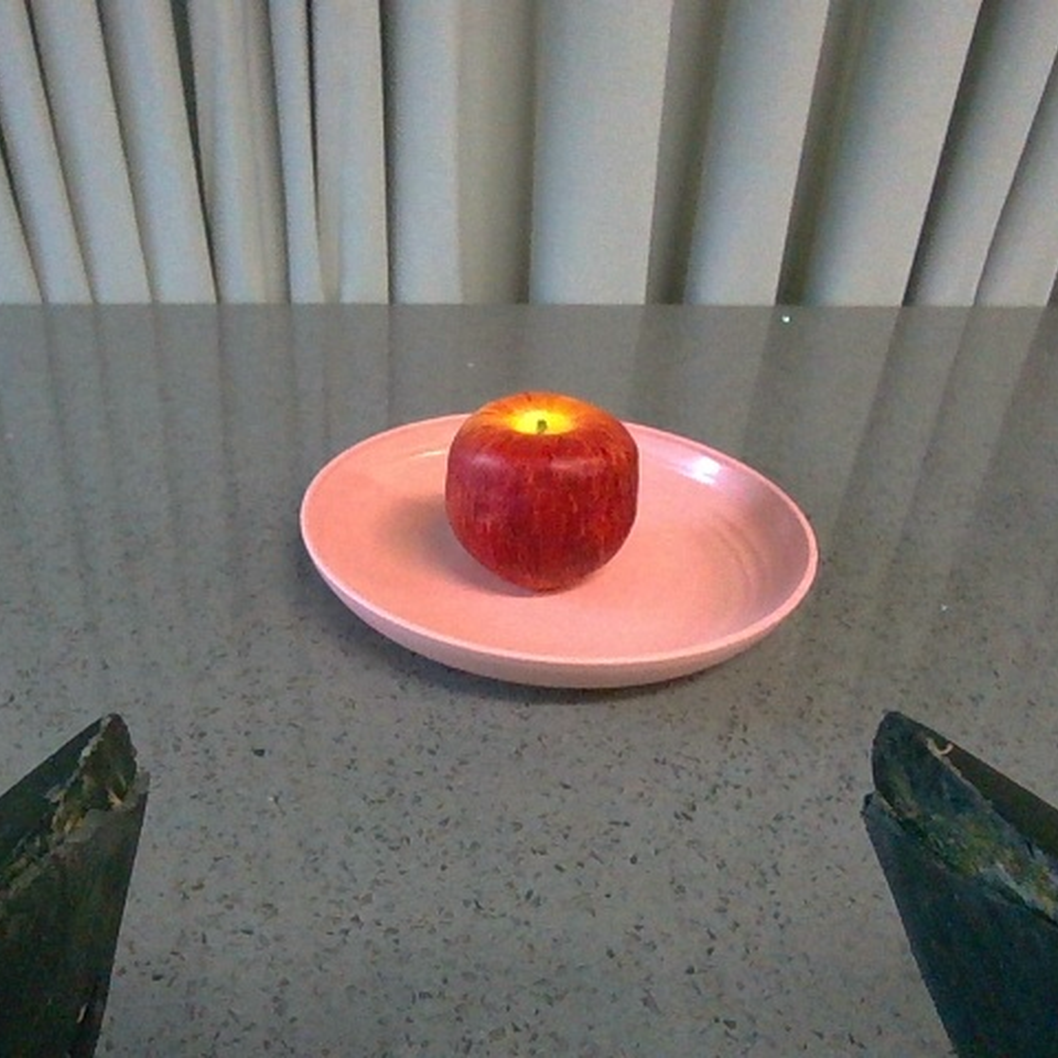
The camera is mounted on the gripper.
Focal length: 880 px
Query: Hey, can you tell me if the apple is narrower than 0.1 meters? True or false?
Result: True.
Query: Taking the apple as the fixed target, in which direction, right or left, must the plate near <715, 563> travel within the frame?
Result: left
